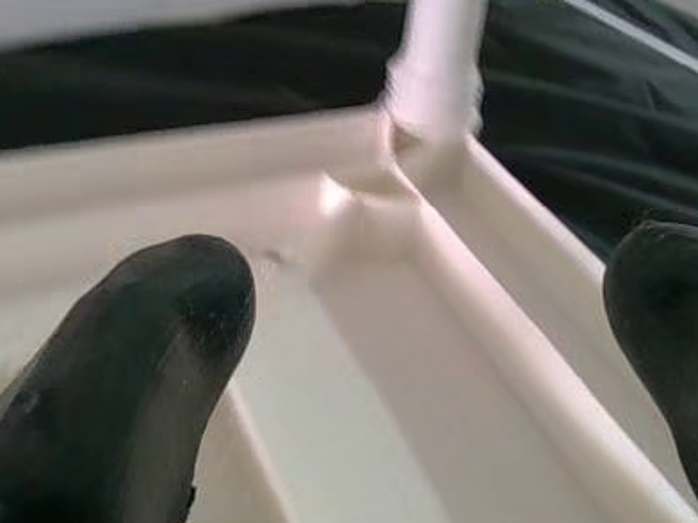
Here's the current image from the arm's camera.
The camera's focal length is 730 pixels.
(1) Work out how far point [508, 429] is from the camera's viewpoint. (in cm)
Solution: 24.3
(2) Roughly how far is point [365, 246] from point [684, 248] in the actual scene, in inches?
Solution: 8.9
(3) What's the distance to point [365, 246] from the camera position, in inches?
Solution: 12.1
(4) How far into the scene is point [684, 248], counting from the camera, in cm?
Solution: 8.3
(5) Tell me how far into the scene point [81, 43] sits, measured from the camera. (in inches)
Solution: 17.8
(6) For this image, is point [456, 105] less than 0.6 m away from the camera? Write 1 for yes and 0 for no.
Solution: 1
